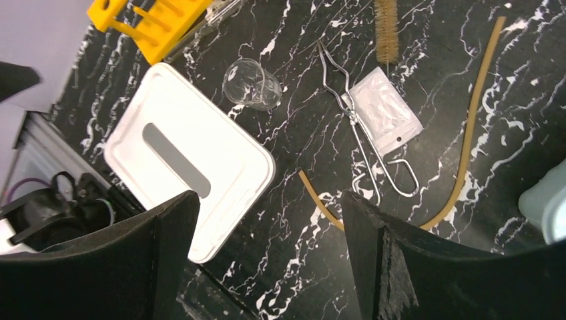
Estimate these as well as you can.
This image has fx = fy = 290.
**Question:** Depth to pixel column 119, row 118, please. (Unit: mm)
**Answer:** About 533mm

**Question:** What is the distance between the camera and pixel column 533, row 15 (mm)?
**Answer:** About 309mm

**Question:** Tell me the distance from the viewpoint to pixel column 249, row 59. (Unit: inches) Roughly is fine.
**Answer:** About 17in

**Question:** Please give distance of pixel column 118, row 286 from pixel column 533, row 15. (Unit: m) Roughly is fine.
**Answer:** About 0.44m

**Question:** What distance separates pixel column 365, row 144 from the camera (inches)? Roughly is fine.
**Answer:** About 15in

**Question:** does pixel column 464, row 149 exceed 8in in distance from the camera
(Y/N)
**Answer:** Y

